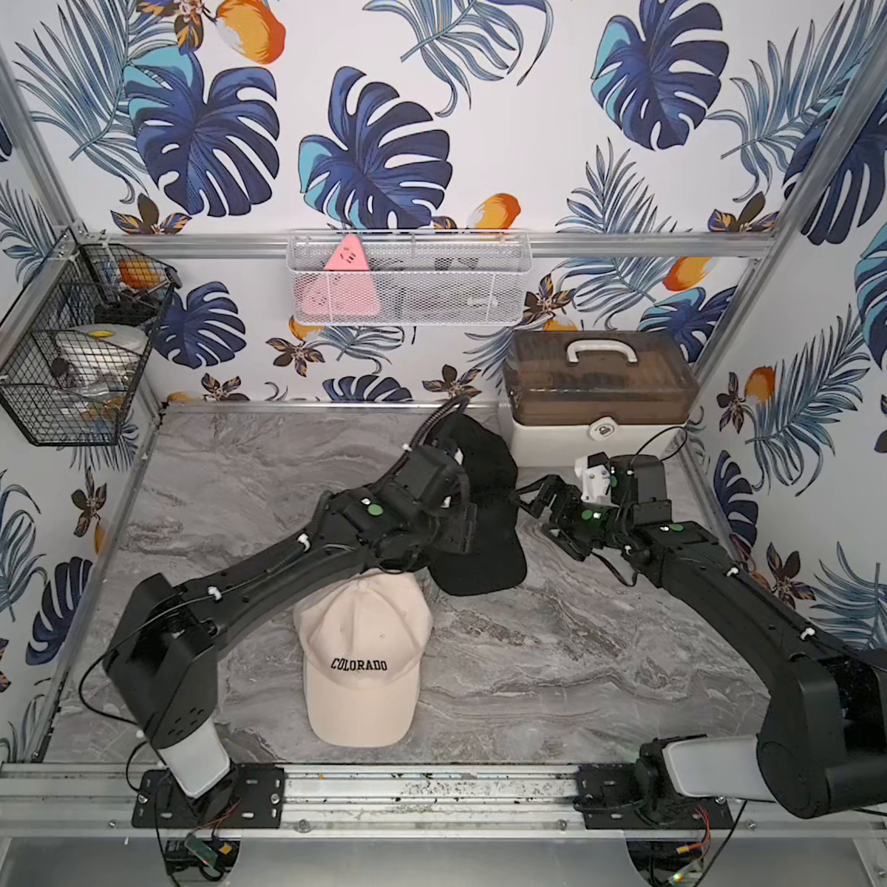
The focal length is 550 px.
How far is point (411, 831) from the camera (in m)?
0.75
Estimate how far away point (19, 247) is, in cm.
82.8
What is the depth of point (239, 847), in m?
0.72
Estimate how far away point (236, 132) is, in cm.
82.3
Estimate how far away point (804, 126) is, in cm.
82.2
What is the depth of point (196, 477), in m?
1.12
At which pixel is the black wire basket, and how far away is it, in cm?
(66, 371), 85.8 cm
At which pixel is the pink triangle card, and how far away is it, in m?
(341, 289), 0.885 m
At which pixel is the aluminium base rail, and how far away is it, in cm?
(342, 801), 77.0 cm
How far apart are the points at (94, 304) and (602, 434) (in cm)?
94.1
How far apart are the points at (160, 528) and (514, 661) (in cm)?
68.0
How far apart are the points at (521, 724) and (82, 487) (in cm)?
85.3
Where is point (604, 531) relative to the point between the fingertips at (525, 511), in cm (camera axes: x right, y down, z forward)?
7.1, 1.5, -13.5
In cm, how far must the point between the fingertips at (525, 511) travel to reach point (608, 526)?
16.2
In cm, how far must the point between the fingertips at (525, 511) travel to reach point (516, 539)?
16.6
